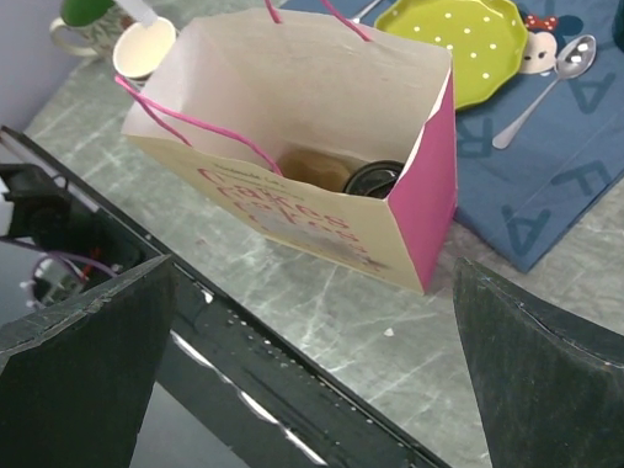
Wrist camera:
How far does the camera sit from the spot at pixel (329, 168)? Round it. Say it as you would aloud. Fifty-six centimetres
Depth reading at the spot at pixel (440, 75)? Round it. Say it as you would aloud. Thirty-three centimetres
What is the true 3D distance from the spot at pixel (411, 349) to the spot at pixel (440, 75)? Round it. Say it as you would aloud. Thirty centimetres
distance camera the spot at pixel (366, 278)
Round it. Say it as you would aloud. Fifty-five centimetres
Please report the distance between the lens and the spot at pixel (352, 447). Round it. Say it as you would aloud. Fifty centimetres
